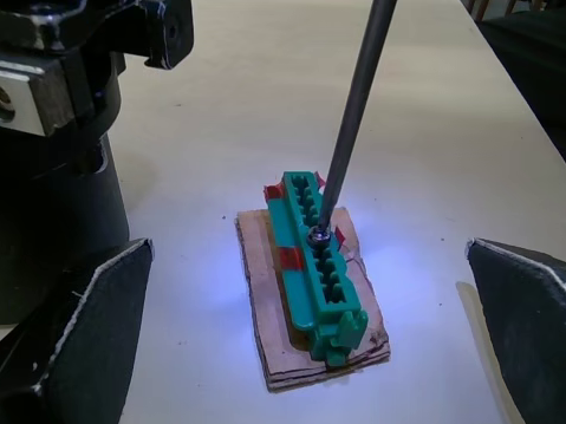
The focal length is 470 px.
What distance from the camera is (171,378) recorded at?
0.09 meters

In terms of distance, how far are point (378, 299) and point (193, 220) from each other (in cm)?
5.3

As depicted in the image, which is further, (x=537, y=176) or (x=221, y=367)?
(x=537, y=176)

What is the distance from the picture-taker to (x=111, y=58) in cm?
8.4

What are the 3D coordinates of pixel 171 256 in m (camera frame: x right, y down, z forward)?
(-0.028, 0.011, 0.117)

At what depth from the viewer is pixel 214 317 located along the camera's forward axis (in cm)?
10.5

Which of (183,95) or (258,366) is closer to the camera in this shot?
(258,366)

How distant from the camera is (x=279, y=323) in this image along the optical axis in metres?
0.10

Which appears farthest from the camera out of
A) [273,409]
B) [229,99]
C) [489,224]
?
[229,99]

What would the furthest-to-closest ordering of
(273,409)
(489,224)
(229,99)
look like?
(229,99) → (489,224) → (273,409)

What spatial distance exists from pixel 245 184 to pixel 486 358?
0.08 m

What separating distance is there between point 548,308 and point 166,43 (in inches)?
2.99

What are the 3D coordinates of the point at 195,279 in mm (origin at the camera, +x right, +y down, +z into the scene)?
(-21, 16, 112)

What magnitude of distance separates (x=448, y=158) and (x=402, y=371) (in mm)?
83

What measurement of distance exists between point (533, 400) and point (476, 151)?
10.2 cm

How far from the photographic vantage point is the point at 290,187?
115 millimetres

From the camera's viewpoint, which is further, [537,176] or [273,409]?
[537,176]

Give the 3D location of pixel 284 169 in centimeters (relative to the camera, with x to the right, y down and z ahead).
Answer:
(0.0, -1.3, 14.5)

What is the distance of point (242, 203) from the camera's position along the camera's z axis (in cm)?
13.3

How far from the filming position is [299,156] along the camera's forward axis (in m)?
0.15

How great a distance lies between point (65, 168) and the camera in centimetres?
8.4

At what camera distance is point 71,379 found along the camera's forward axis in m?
0.06

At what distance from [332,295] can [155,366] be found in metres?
0.04
